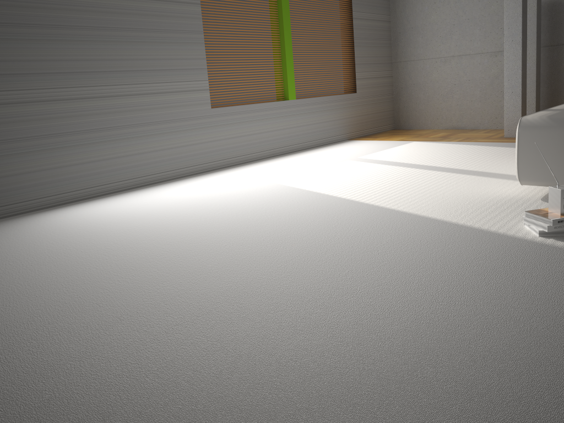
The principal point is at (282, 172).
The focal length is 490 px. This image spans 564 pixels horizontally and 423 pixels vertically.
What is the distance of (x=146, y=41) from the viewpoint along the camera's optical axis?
4.57 metres

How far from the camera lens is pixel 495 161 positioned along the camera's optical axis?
14.8 ft

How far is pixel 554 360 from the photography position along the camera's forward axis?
138 cm

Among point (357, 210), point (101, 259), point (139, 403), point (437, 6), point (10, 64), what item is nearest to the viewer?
point (139, 403)

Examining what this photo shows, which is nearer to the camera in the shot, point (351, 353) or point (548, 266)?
point (351, 353)

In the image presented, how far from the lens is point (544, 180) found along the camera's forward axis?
3.02 meters

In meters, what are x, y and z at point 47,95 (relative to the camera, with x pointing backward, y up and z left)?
(-3.93, 0.63, 1.90)

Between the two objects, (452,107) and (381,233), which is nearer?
(381,233)

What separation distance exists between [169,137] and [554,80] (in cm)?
505

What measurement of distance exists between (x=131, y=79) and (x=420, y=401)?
394 centimetres

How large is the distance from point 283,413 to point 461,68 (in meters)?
6.87

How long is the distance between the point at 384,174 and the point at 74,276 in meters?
2.77

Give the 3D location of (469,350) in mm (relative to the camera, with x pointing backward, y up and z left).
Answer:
(-1463, -535, -563)

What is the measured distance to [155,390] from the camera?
4.55 feet

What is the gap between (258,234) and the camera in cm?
281

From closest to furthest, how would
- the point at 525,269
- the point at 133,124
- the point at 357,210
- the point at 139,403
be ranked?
the point at 139,403 → the point at 525,269 → the point at 357,210 → the point at 133,124

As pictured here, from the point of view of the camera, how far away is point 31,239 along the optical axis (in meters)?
3.08

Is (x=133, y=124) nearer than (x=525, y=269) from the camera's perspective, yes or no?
No

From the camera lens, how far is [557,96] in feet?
21.1

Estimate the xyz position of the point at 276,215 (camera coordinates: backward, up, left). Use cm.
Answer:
(-320, -28, 3)

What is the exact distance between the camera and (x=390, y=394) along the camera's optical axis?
1289 mm

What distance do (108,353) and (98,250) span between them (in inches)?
48.2

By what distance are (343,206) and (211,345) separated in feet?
5.99
